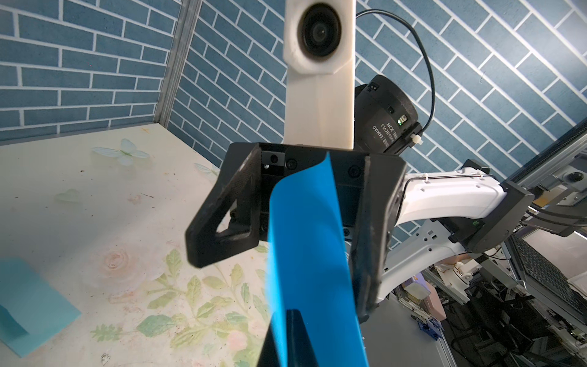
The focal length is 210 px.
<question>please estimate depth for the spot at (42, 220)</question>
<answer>Around 33.7cm</answer>
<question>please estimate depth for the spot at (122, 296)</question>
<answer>Around 32.8cm</answer>
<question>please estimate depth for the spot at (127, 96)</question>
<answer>Around 58.3cm</answer>
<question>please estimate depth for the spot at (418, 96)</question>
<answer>Around 54.6cm</answer>
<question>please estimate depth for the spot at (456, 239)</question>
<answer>Around 34.4cm</answer>
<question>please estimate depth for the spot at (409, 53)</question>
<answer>Around 51.7cm</answer>
